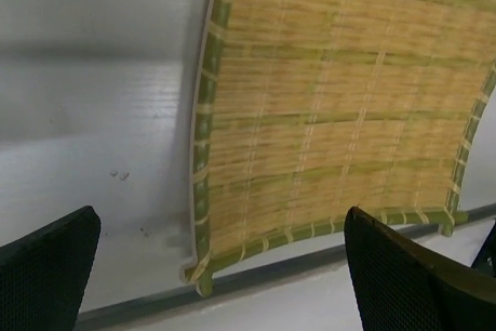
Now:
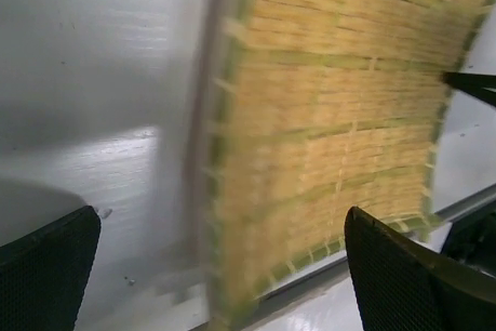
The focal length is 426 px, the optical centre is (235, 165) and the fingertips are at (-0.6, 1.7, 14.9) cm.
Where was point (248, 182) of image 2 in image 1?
[236, 154]
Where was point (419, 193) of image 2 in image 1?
[447, 187]
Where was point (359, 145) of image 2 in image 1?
[369, 134]
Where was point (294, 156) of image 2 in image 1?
[289, 138]
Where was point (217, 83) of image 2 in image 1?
[203, 73]
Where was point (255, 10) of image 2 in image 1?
[234, 13]
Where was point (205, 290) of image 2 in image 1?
[195, 240]
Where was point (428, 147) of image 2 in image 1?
[460, 143]
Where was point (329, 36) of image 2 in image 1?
[323, 33]
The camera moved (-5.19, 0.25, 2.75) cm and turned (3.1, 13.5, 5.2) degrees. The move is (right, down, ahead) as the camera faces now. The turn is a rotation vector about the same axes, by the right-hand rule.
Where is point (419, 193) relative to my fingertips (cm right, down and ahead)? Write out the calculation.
Same point in image 1: (447, 187)
Lens distortion: small
With the camera's turn undone = (447, 187) rotated by (-3.1, -13.5, -5.2) degrees = (336, 194)
Shift in x = 336 − 419 = -83 px
Pixels from centre = 336 − 235 = 101 px
Depth = (focal length × move right − pixels from centre × move ahead) / shift = (426 × (-5.19) − 101 × 2.75) / (-83) = (-2210.94 − 277.75) / (-83) = -2488.69 / (-83) = 30.0 cm
Right of the camera = (x − centre x) × depth / focal length = (419 − 235) × 30.0 / 426 = 13.0 cm
Down from the camera = (y − centre y) × depth / focal length = (193 − 165) × 30.0 / 426 = 2.0 cm
Offset = (right, down, depth) − fingertips = (13.0, 2.0, 30.0) − (-0.6, 1.7, 14.9) = (13.6, 0.3, 15.1) cm
Between the fingers? no
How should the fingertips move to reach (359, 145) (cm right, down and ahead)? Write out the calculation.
Same point in image 1: (369, 134)
Lens distortion: small
With the camera's turn undone = (369, 134) rotated by (-3.1, -13.5, -5.2) degrees = (262, 151)
Shift in x = 262 − 359 = -97 px
Pixels from centre = 262 − 235 = 27 px
Depth = (focal length × move right − pixels from centre × move ahead) / shift = (426 × (-5.19) − 27 × 2.75) / (-97) = (-2210.94 − 74.25) / (-97) = -2285.19 / (-97) = 23.6 cm
Right of the camera = (x − centre x) × depth / focal length = (359 − 235) × 23.6 / 426 = 6.9 cm
Down from the camera = (y − centre y) × depth / focal length = (145 − 165) × 23.6 / 426 = -1.1 cm
Offset = (right, down, depth) − fingertips = (6.9, -1.1, 23.6) − (-0.6, 1.7, 14.9) = (7.5, -2.8, 8.7) cm
Between the fingers? no
